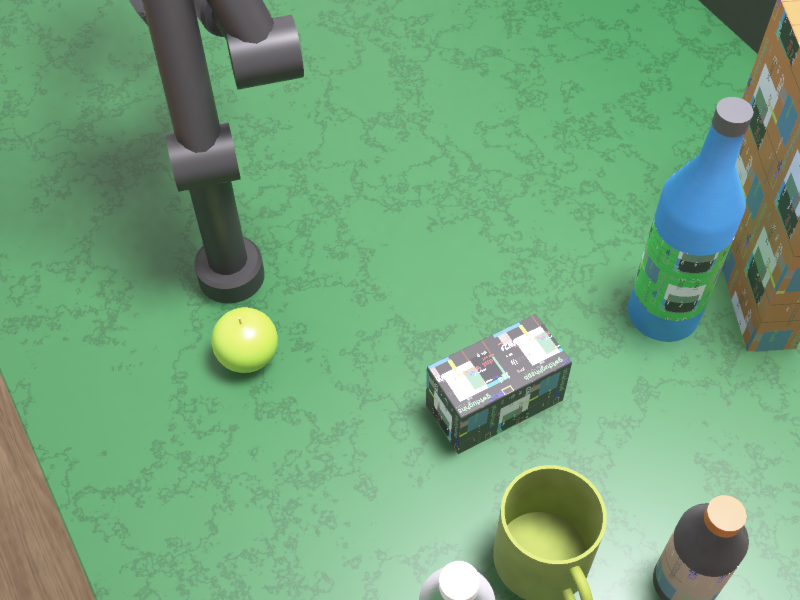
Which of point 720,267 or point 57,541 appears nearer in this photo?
point 720,267

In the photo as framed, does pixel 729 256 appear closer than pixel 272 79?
No

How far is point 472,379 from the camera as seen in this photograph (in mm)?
1004

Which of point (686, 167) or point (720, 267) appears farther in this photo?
point (720, 267)

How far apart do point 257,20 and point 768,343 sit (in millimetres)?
602

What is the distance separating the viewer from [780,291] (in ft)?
3.335

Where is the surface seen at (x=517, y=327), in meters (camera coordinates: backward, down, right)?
(-1.036, 0.027, 0.114)

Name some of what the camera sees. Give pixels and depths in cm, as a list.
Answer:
- bottle [702, 551]: 86.2 cm

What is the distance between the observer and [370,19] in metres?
1.398

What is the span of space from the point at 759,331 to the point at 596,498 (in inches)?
11.19

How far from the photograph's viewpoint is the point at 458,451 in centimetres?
103.8

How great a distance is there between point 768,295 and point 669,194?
0.520 feet

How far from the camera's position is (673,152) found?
1.264 m

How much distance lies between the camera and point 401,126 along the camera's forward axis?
1291mm

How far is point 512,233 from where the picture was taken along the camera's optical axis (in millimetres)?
1197

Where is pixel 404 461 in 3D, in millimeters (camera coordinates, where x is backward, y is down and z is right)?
(-1040, 157, 4)

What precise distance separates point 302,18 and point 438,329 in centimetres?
51.3

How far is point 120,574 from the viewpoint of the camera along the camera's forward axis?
0.979 m
